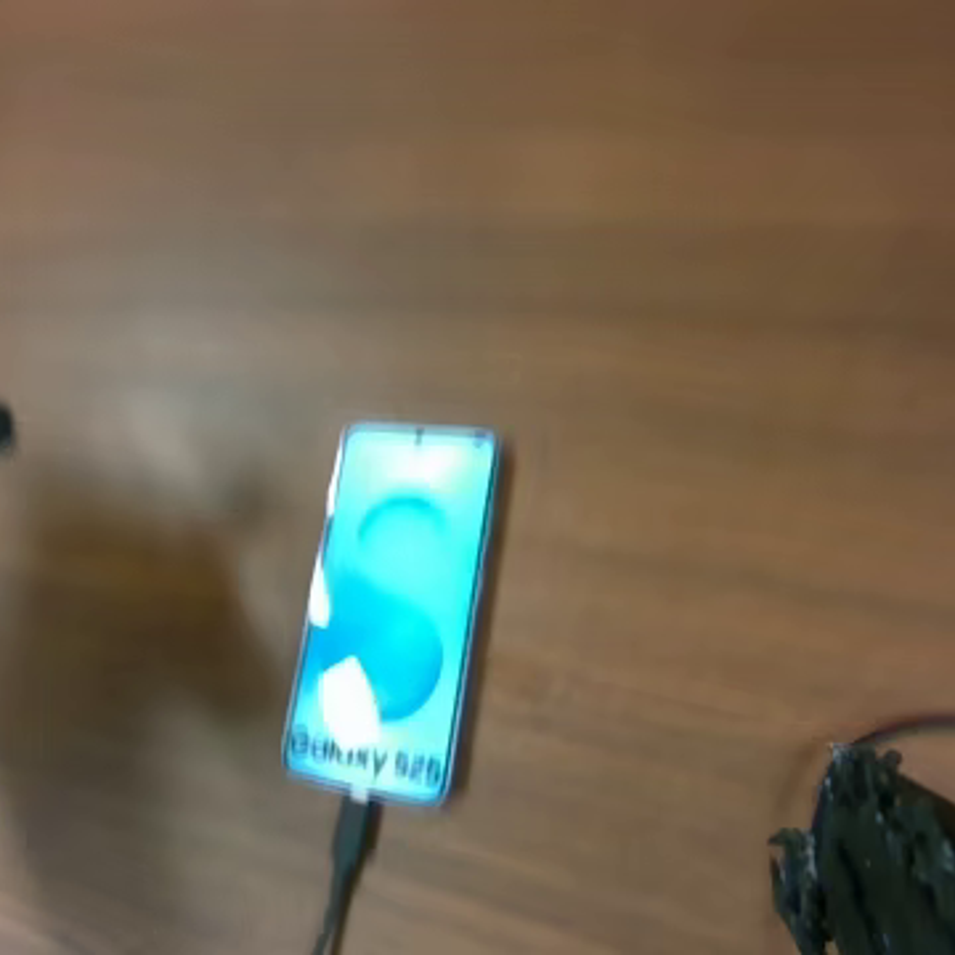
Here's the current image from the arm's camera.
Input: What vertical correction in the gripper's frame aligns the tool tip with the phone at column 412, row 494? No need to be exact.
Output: 0.08 metres down
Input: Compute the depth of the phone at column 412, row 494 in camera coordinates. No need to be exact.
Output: 0.35 metres
